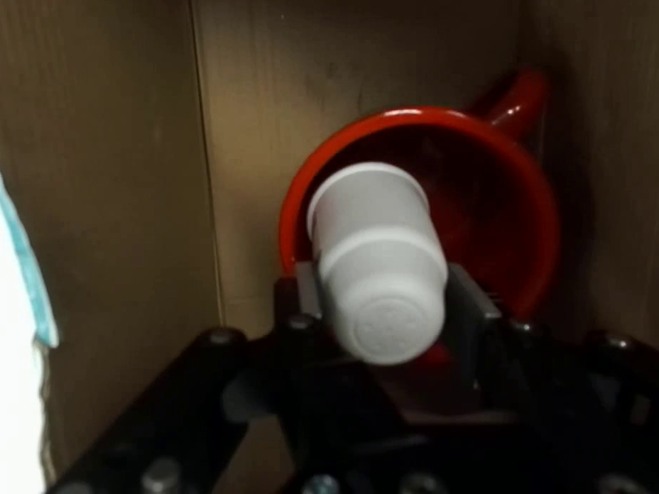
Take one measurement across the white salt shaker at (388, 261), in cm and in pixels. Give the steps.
True size ≈ 3.6 cm
Edges: (318, 275), (443, 251)
Size in pixels = sqrt((443 - 318)^2 + (275 - 251)^2) = 127 px
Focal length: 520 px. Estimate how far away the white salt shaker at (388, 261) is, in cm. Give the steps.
Distance from the camera = focal length * true size / size in pixels = 520 * 3.6 / 127 = 14.7 cm
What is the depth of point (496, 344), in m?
0.126
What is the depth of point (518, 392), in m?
0.105
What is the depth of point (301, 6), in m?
0.229
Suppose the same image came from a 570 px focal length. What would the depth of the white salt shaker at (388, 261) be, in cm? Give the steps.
Distance from the camera = focal length * true size / size in pixels = 570 * 3.6 / 127 = 16.2 cm
